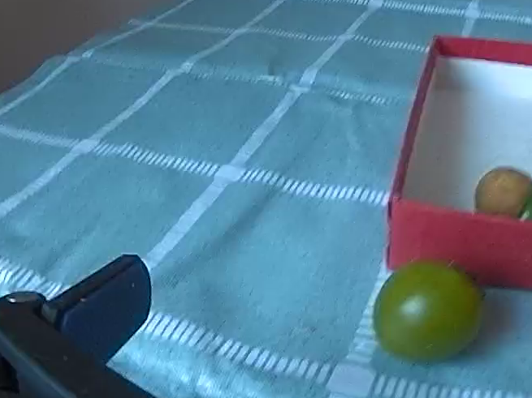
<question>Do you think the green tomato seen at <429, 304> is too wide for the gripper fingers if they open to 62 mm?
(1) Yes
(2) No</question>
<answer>(2)</answer>
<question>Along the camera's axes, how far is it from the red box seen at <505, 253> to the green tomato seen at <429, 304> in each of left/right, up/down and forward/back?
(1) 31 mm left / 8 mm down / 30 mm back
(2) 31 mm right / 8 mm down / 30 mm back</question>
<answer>(1)</answer>
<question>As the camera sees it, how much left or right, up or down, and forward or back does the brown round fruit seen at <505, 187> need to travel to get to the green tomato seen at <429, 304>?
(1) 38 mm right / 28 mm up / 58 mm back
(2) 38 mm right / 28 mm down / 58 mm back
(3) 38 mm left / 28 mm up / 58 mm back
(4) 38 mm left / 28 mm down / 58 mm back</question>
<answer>(4)</answer>
